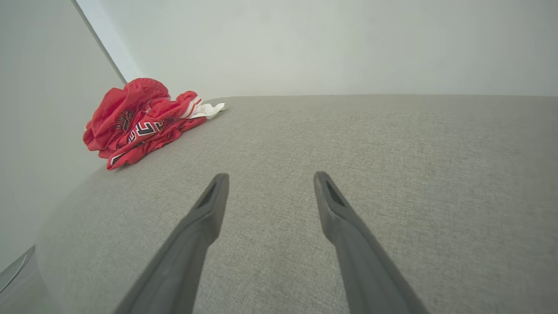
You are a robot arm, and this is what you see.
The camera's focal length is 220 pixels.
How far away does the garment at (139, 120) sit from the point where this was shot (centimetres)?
37
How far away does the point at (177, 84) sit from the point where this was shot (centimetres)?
88
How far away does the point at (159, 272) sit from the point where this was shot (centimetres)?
6
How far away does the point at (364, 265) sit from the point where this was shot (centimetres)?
7
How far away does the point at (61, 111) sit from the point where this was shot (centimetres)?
78
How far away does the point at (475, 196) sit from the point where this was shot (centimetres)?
16
